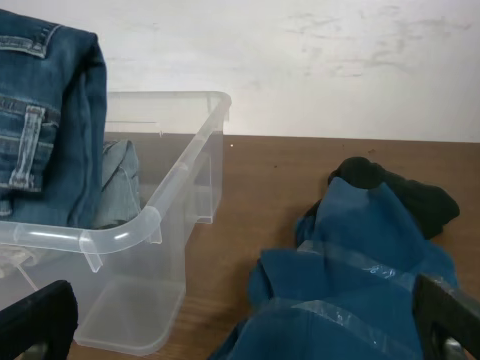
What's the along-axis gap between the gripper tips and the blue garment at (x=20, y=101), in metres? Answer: 0.191
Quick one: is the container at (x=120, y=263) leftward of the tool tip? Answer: Yes
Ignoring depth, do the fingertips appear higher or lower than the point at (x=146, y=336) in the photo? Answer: Higher
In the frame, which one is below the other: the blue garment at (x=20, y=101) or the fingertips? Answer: The fingertips
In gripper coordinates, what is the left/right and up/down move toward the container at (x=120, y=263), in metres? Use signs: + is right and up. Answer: [-0.069, -0.060]
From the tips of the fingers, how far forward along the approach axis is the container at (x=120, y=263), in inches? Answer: 3.5
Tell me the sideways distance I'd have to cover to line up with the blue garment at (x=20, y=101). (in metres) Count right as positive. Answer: -0.172
